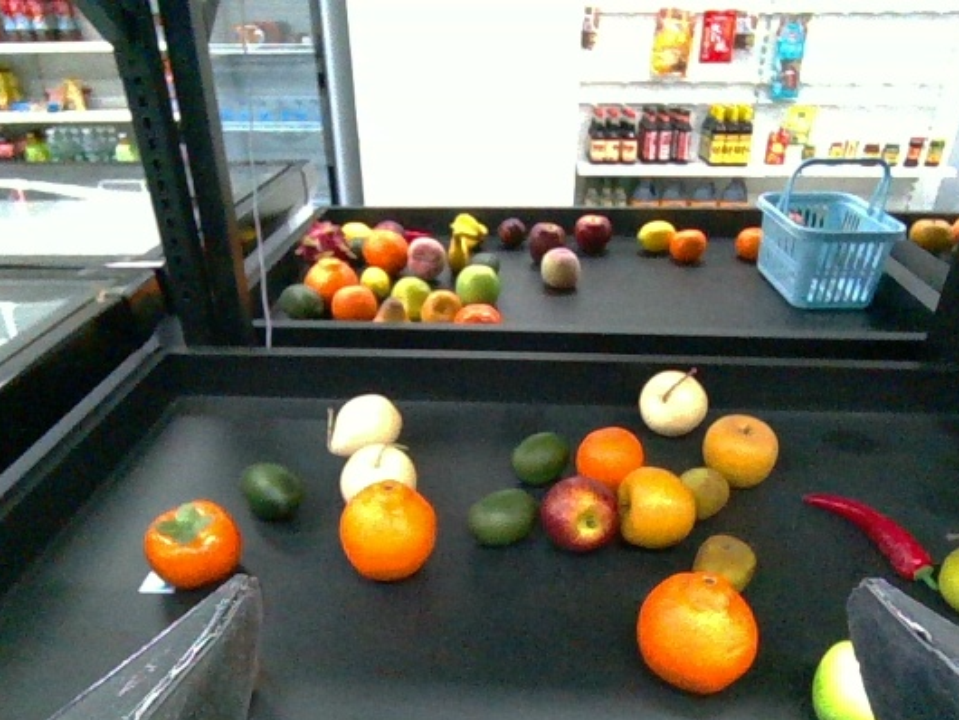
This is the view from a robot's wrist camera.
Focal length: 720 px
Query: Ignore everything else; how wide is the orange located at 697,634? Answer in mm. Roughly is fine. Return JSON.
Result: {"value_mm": 97}
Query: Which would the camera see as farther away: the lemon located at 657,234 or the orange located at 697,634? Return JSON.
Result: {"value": "lemon"}
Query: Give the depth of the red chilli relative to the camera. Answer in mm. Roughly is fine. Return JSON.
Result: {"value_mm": 737}
